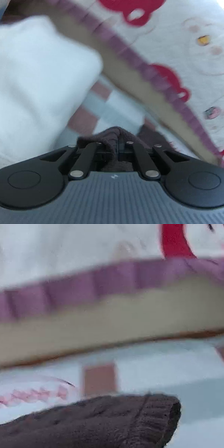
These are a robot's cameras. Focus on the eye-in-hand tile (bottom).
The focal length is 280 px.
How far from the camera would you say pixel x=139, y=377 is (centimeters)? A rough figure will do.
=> 32
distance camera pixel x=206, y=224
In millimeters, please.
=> 288
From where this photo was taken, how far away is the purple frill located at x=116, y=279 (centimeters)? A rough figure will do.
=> 34
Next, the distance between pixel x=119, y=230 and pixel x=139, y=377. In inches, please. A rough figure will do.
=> 7
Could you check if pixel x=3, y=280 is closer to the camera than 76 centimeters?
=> yes
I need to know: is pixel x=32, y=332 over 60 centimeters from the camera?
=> no
